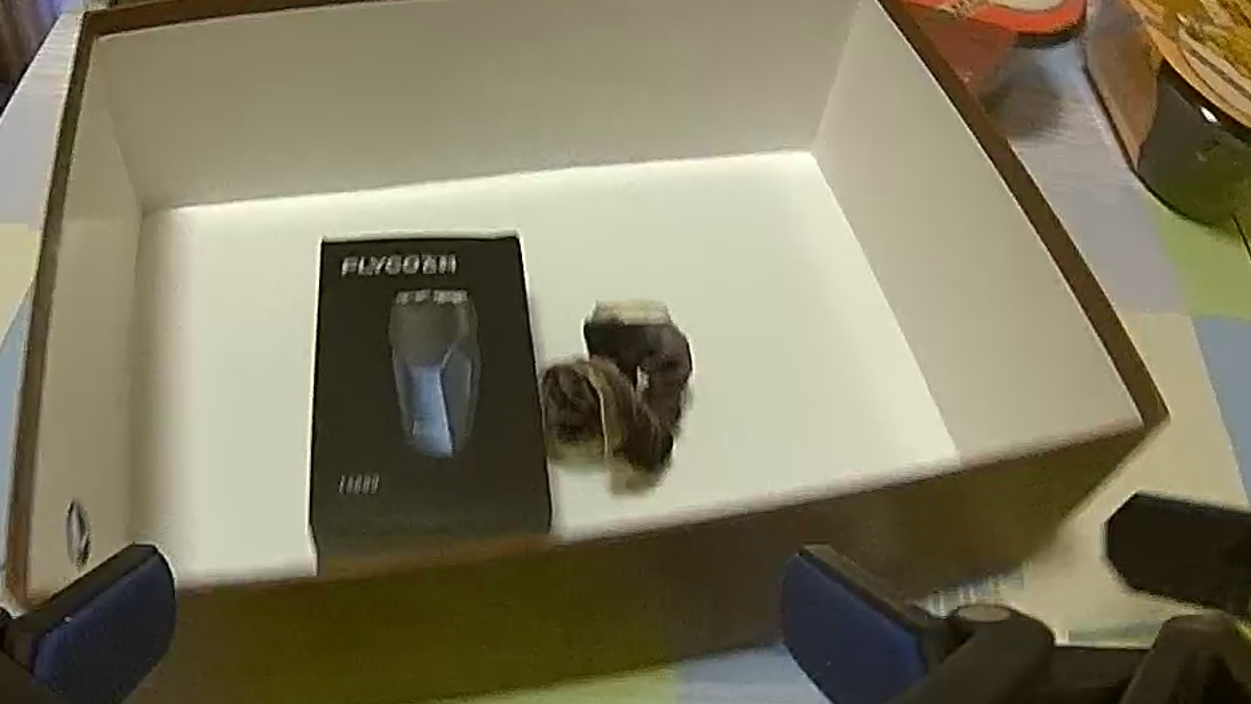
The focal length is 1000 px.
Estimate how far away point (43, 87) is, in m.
0.505
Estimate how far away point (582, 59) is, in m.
0.421
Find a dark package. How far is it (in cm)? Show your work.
Location: (427, 409)
Endpoints: (313, 399), (537, 381)
Apparent size = sqrt((537 - 313)**2 + (399 - 381)**2) = 225 px
Real size ~ 7.7 cm
Depth = focal length * real size / apparent size = 1000 * 7.7 / 225 = 34.2 cm
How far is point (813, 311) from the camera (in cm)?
42.6
